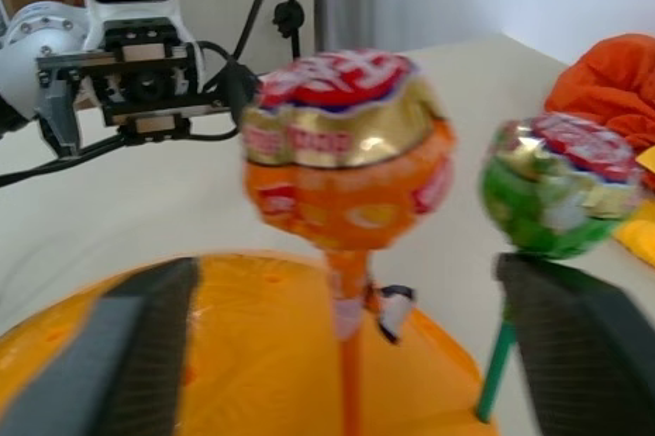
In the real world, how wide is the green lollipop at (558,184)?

2.7 cm

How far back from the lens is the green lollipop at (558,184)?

10.1 cm

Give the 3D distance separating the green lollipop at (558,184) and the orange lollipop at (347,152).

4.0 cm

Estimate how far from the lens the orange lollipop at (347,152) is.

9.1 cm

